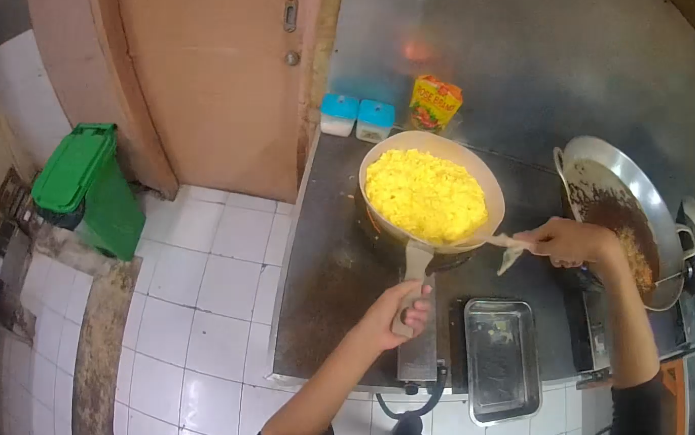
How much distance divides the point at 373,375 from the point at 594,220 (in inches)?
26.39

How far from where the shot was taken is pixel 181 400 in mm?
1143

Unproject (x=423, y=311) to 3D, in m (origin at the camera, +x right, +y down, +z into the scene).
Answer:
(0.108, 0.136, 0.427)

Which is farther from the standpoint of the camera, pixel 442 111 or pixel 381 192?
pixel 442 111

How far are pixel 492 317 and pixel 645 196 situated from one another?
0.65 meters

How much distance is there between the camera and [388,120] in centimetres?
88.4

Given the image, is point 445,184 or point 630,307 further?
point 445,184

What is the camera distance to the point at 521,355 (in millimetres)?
645

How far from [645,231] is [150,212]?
233.1cm

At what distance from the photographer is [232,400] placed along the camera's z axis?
1.19m

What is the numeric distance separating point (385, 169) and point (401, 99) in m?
0.36

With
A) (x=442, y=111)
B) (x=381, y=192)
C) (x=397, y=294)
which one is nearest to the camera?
(x=397, y=294)

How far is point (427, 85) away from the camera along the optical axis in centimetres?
77.8

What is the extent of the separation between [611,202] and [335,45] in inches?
35.86

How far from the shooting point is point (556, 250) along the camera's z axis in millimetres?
349

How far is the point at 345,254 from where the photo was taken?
73.5cm

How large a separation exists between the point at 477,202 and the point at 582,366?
62.5 centimetres

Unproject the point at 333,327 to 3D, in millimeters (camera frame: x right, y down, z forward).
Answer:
(-34, 235, 644)

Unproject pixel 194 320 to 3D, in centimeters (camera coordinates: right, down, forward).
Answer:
(-77.8, 50.1, 136.2)

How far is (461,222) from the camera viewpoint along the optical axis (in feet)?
2.08

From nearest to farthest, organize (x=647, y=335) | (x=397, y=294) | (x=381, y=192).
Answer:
(x=647, y=335) < (x=397, y=294) < (x=381, y=192)

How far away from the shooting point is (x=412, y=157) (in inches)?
27.03

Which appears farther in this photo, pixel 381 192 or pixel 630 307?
pixel 381 192
